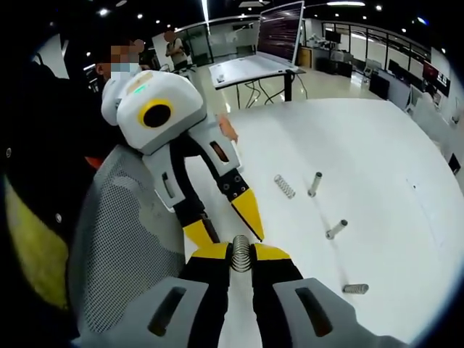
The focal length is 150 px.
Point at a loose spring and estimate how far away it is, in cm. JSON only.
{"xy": [284, 185], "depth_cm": 28.2}
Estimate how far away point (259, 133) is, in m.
0.404
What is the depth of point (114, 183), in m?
0.189
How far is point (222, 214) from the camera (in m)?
0.273
